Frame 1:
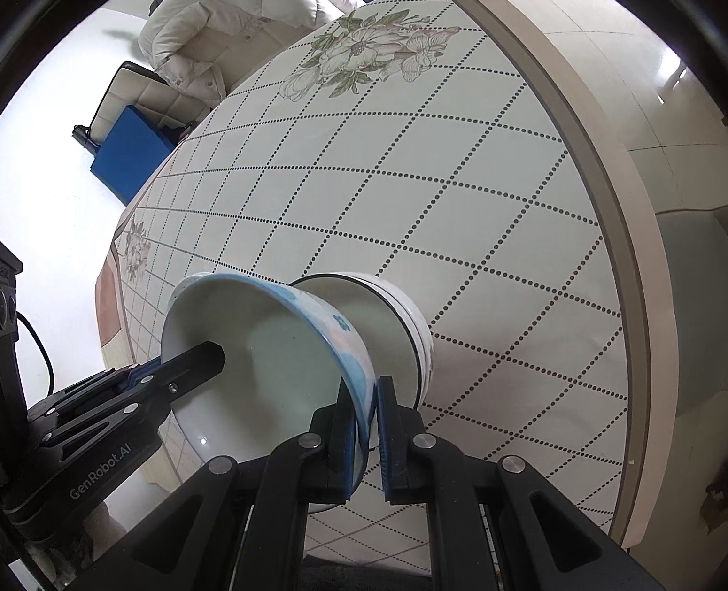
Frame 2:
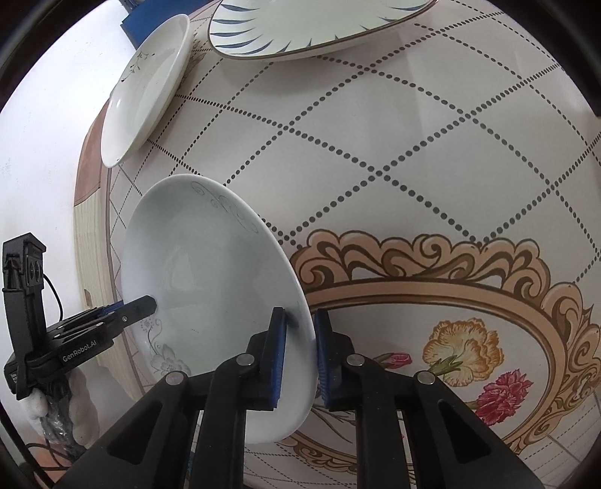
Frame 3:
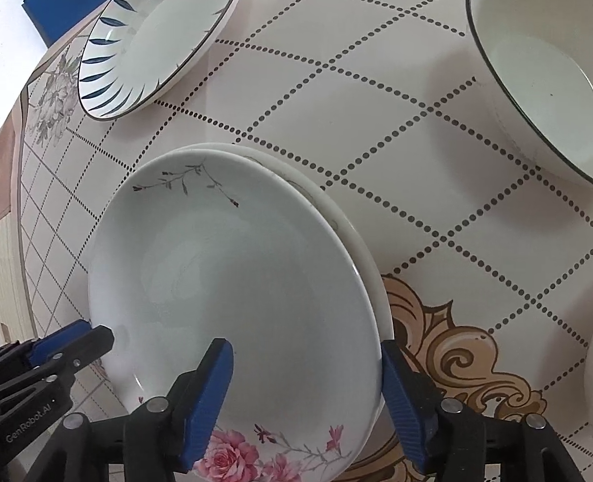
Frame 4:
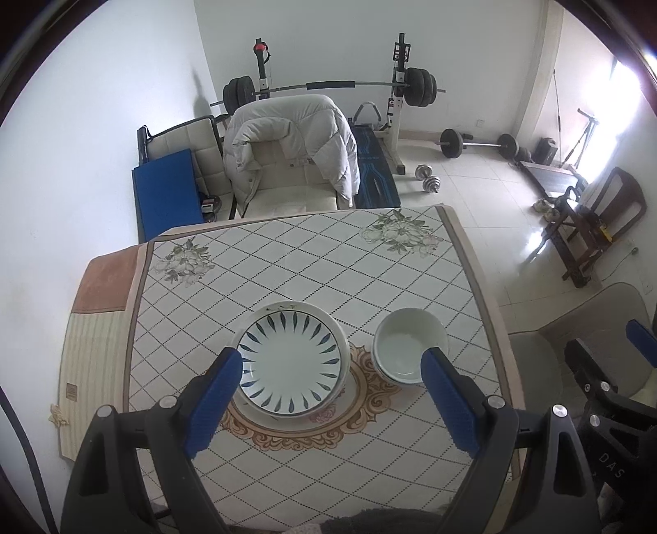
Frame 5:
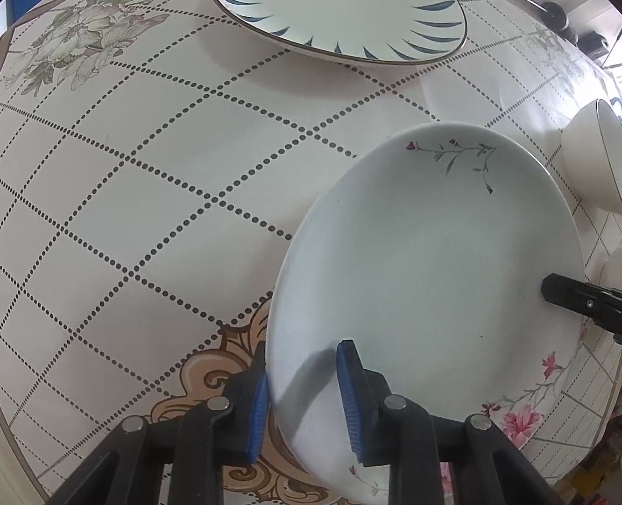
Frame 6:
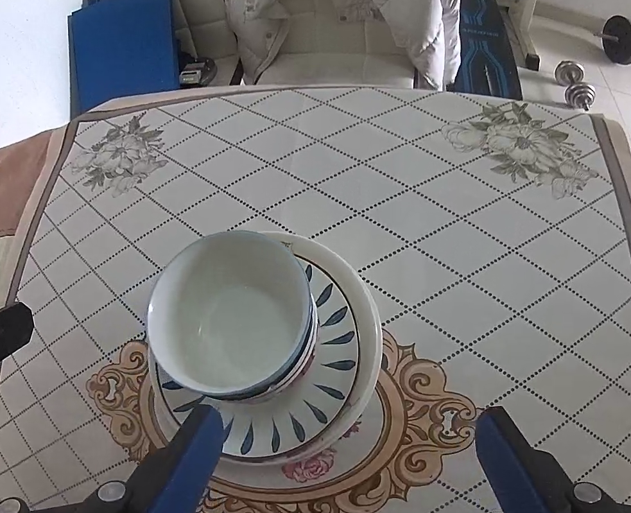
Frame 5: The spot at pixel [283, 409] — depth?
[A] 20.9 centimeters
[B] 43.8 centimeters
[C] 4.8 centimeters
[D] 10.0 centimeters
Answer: [D] 10.0 centimeters
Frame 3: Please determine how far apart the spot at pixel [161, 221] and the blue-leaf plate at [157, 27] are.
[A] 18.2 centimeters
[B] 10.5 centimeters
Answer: [A] 18.2 centimeters
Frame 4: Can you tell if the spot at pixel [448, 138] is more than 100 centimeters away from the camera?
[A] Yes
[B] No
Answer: [A] Yes
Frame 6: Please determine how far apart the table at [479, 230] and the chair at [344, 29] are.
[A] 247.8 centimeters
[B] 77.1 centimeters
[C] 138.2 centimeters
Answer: [B] 77.1 centimeters
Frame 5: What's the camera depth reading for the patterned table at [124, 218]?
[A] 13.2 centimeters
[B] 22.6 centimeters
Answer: [A] 13.2 centimeters
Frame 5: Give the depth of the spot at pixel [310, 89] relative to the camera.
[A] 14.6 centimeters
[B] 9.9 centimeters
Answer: [A] 14.6 centimeters
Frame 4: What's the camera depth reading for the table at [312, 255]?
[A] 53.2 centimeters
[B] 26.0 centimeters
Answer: [A] 53.2 centimeters
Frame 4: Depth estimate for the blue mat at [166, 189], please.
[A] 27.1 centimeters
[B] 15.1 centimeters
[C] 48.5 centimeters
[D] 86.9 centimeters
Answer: [D] 86.9 centimeters
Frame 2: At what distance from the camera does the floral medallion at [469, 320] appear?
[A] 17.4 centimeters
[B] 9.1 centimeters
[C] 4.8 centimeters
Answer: [B] 9.1 centimeters
